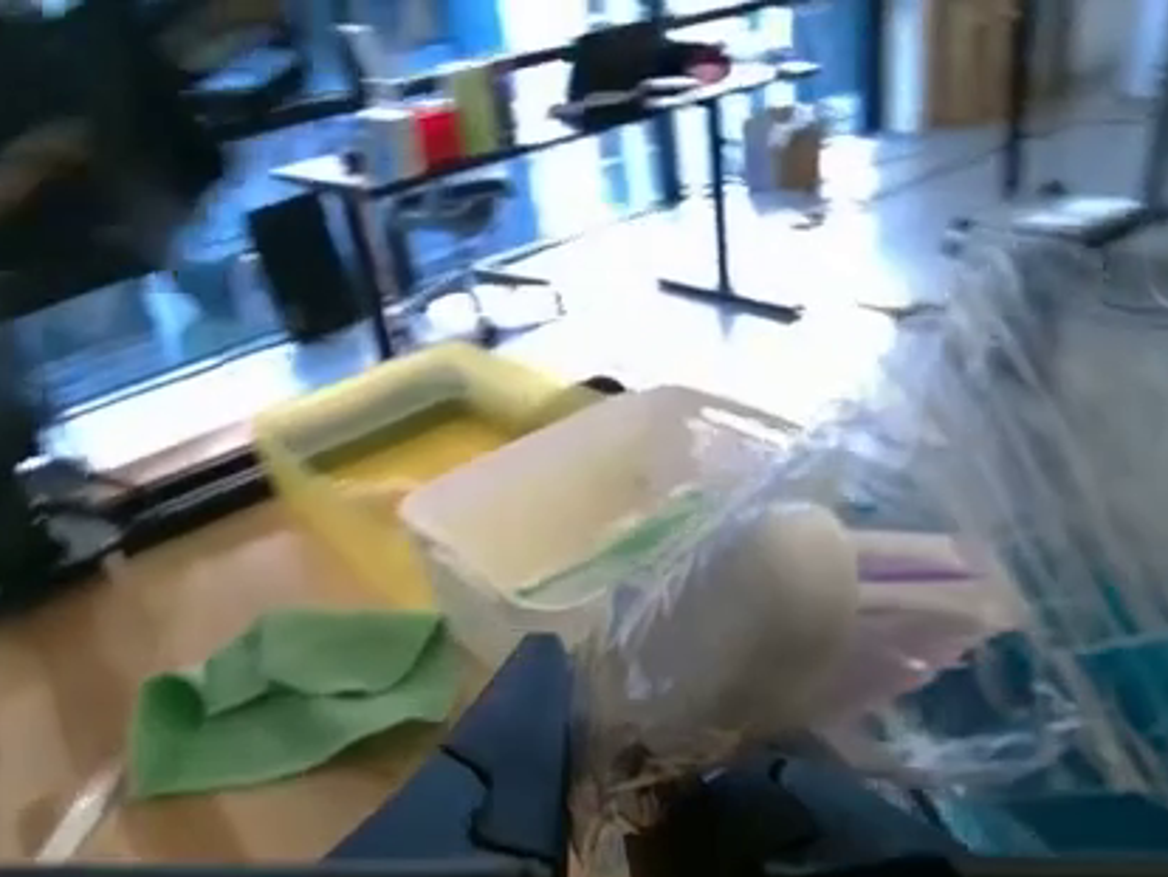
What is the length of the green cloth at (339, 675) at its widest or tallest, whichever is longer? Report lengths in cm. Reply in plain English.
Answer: 17.0 centimeters end to end.
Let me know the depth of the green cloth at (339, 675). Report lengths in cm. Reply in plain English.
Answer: 48.2 centimeters.
